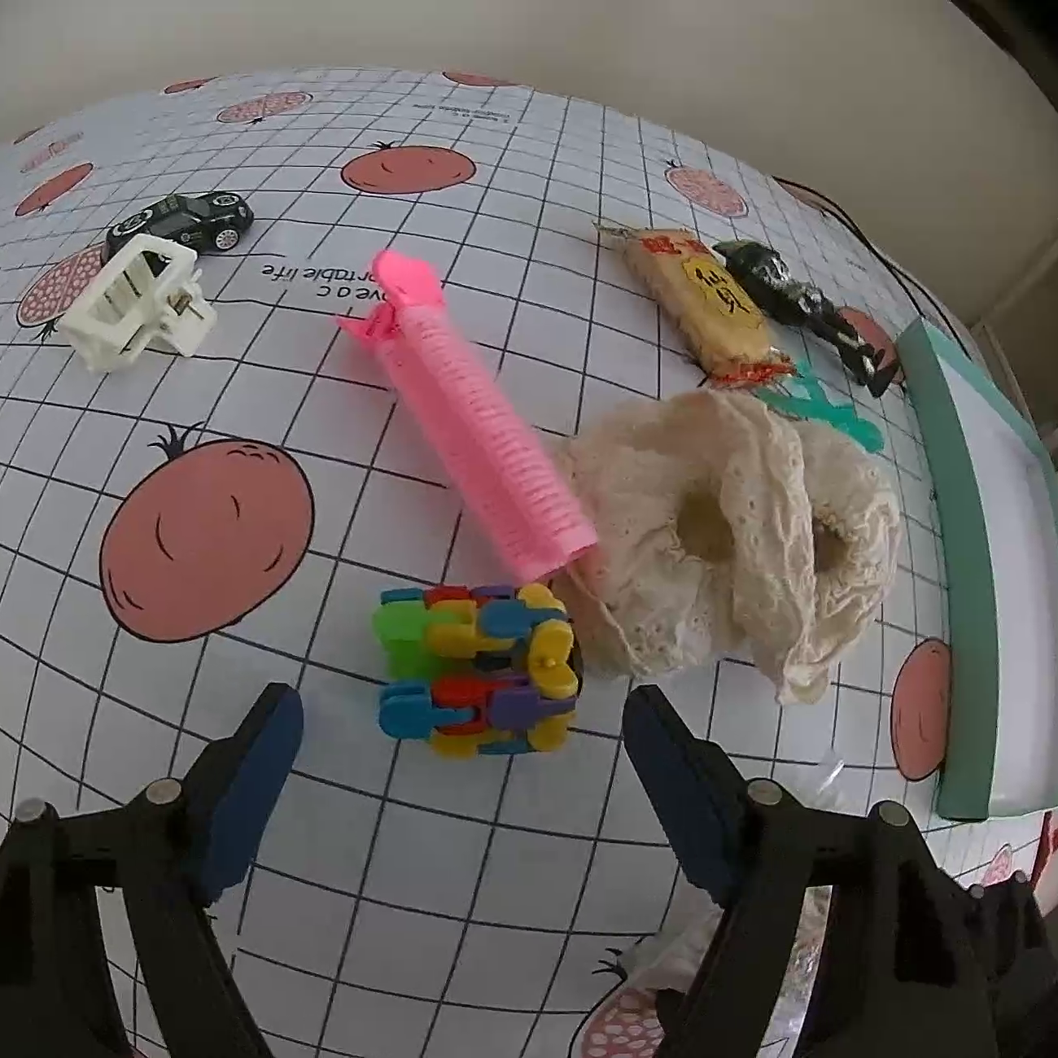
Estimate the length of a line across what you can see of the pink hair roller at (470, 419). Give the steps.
True span ≈ 2.4 cm
Opposite edges: (430, 446), (505, 396)
Apparent span = √((505 - 430)² + (446 - 396)²) = 90 px
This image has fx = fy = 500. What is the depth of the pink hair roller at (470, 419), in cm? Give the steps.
Distance = focal length × true span / apparent span = 500 × 2.4 / 90 = 13.3 cm
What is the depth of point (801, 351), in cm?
19.2
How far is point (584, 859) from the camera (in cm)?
11.7
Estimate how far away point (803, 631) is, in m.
0.102
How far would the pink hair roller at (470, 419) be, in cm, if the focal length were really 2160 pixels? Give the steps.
Distance = focal length × true span / apparent span = 2160 × 2.4 / 90 = 57.6 cm
